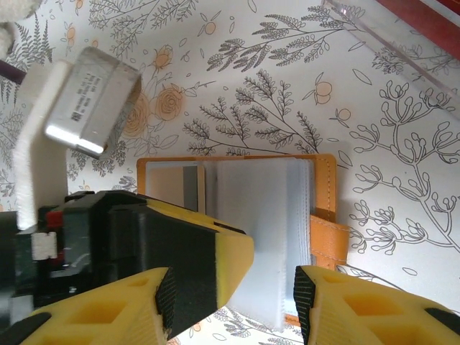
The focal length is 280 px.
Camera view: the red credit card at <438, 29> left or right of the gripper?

Right

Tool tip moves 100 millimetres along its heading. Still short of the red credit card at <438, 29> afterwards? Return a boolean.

False

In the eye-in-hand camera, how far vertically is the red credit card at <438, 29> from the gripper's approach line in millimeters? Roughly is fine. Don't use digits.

Seventy-seven millimetres up

